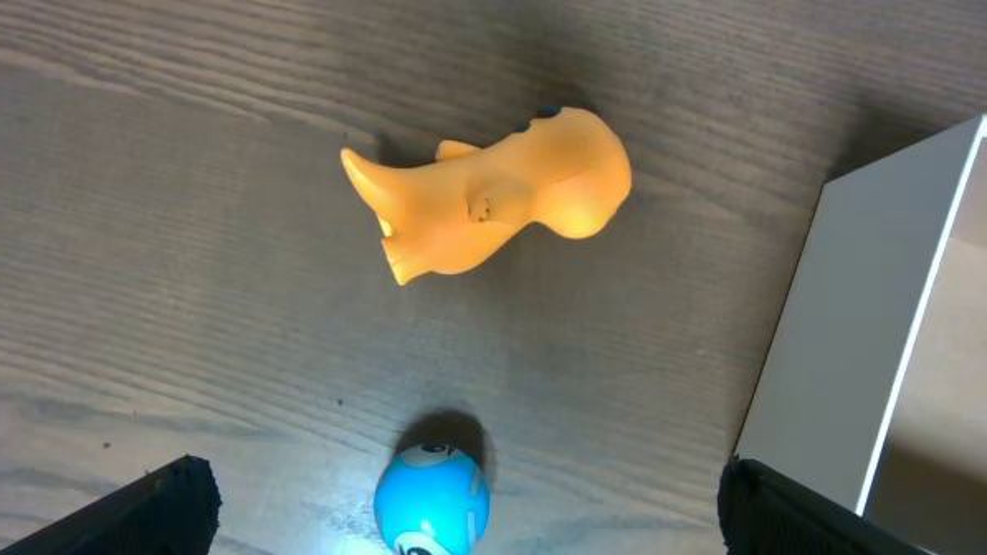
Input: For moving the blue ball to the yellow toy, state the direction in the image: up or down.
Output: up
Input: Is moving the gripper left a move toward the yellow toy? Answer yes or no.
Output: no
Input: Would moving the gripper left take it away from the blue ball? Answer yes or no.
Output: no
